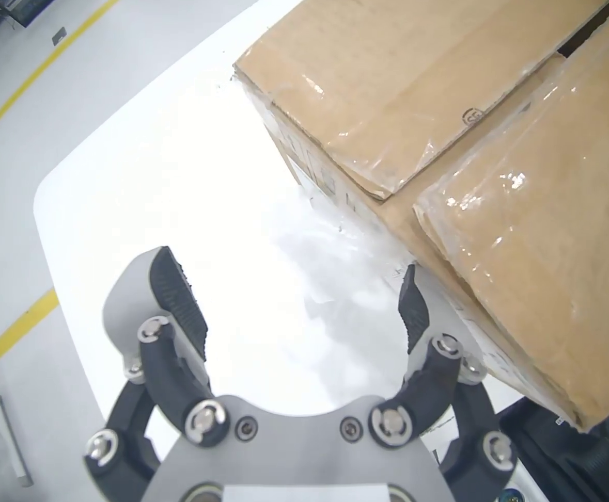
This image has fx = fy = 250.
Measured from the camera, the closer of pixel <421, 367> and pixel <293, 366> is pixel <421, 367>.
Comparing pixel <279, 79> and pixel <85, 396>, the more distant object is pixel <85, 396>.
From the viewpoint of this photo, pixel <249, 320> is 28 centimeters away.
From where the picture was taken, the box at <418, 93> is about 12 centimeters away.
